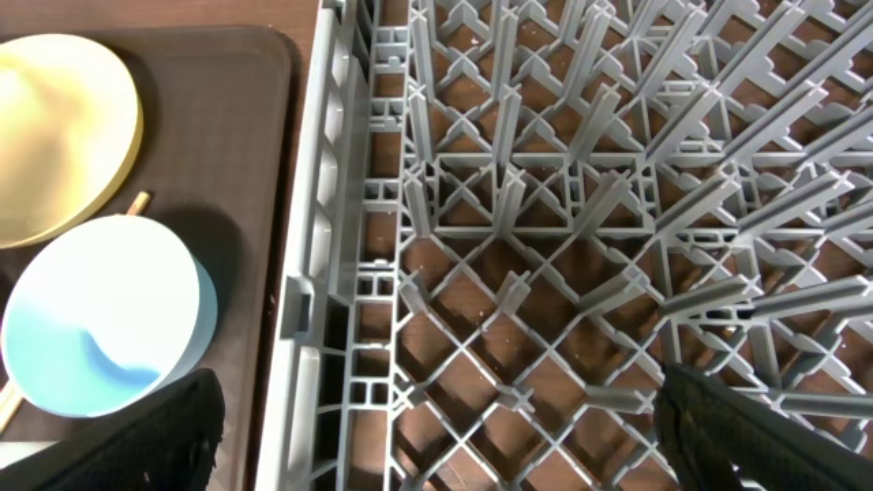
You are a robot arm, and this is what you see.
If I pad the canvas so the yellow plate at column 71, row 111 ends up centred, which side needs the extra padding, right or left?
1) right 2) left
2) left
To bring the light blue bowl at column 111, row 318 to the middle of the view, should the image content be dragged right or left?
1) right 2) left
1) right
